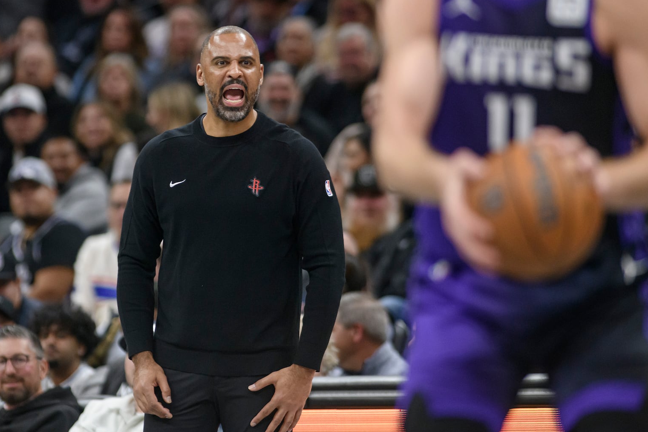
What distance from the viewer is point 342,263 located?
719cm

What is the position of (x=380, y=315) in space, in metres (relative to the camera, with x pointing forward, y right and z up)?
(11.09, 0.33, -0.58)

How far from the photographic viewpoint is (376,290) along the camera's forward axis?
13.8m

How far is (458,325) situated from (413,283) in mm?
656

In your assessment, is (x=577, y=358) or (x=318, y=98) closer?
(x=577, y=358)

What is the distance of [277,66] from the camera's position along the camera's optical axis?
17877 mm

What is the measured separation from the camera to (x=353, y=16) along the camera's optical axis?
18.9 meters

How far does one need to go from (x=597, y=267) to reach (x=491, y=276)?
26cm

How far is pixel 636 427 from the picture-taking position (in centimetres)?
392

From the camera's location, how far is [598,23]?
4153 millimetres

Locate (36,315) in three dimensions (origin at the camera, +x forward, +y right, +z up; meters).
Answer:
(12.23, -1.83, -0.63)

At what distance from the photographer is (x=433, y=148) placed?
438cm

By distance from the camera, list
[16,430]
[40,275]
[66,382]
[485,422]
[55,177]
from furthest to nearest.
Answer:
[55,177]
[40,275]
[66,382]
[16,430]
[485,422]

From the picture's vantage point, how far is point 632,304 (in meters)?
4.18

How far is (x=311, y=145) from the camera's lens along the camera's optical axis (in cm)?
731

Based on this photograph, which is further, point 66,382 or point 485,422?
point 66,382

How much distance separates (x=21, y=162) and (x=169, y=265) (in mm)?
9345

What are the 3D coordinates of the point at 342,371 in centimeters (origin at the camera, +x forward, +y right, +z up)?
(1130, 11, -91)

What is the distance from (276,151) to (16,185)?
8.84m

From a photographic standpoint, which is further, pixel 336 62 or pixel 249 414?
pixel 336 62

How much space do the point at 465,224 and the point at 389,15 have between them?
923 millimetres

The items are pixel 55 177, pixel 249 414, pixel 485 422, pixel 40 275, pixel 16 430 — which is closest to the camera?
pixel 485 422

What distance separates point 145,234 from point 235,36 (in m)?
0.85
